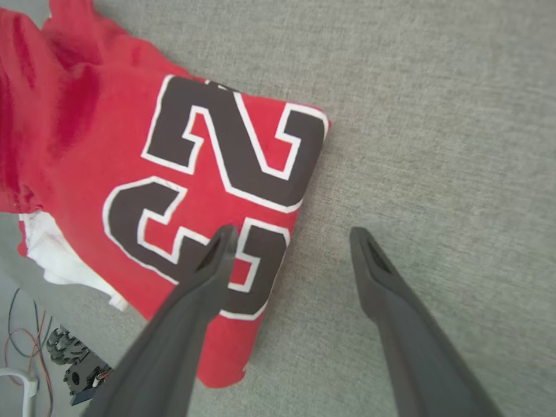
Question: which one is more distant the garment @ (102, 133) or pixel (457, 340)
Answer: The garment @ (102, 133)

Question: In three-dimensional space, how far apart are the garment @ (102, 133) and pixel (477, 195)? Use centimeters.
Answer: 17 centimeters

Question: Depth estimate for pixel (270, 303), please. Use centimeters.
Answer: 14 centimeters

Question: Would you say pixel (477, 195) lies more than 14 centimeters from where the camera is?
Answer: No

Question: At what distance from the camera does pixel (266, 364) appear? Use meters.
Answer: 0.15 meters

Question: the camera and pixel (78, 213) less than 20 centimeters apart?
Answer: Yes

